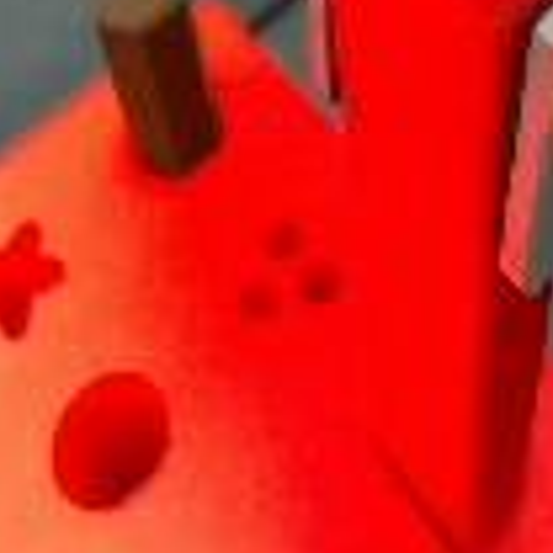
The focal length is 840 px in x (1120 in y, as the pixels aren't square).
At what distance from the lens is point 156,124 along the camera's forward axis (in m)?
0.293

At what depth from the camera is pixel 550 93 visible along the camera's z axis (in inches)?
4.30

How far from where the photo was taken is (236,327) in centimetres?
27.3

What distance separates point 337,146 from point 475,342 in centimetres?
15.6

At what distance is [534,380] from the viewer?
18.6 cm

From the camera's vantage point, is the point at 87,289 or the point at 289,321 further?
the point at 87,289

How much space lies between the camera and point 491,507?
0.206m

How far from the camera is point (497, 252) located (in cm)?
13.7

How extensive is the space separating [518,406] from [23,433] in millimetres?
158

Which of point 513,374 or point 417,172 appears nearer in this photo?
point 417,172

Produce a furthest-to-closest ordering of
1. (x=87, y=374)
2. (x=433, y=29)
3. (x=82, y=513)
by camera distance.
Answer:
(x=87, y=374)
(x=82, y=513)
(x=433, y=29)

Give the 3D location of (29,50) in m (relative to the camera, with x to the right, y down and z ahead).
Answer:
(-0.103, -0.072, 0.372)

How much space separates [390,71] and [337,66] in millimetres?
22

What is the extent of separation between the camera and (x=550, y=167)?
118mm

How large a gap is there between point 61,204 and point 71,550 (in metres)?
0.102

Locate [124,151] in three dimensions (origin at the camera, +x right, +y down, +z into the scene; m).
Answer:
(-0.054, -0.034, 0.319)

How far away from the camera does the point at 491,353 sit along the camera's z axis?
0.156m

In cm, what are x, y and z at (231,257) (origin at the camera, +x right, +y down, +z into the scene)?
(-1.4, -0.5, 28.7)

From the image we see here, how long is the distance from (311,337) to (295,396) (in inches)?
0.66

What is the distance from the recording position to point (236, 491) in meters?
0.247

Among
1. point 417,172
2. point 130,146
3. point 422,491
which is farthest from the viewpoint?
point 130,146

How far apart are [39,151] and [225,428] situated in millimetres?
121

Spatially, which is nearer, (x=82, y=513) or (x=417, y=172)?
(x=417, y=172)
